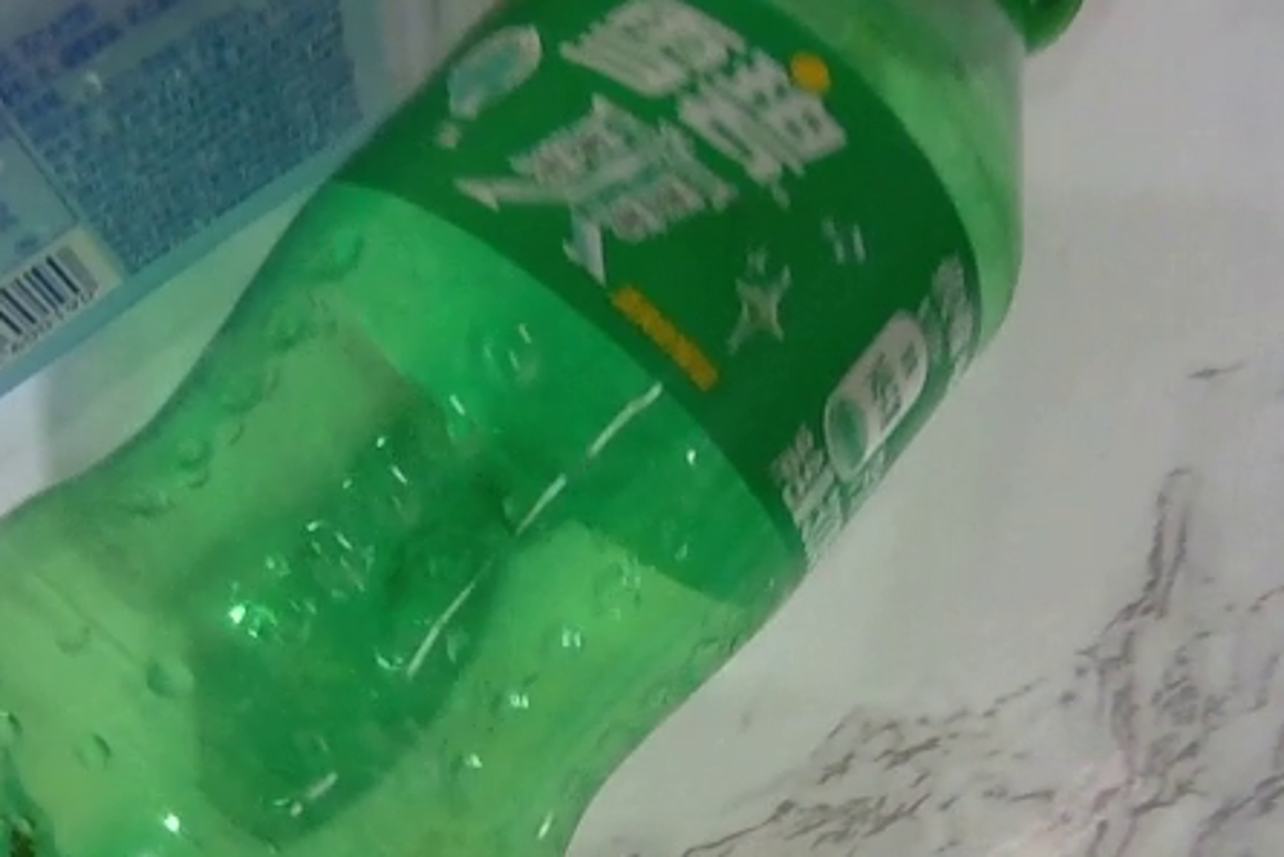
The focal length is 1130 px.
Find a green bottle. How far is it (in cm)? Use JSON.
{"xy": [503, 561], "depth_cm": 8.7}
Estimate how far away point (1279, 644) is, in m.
0.151
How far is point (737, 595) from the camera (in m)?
0.095
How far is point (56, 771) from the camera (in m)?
0.083
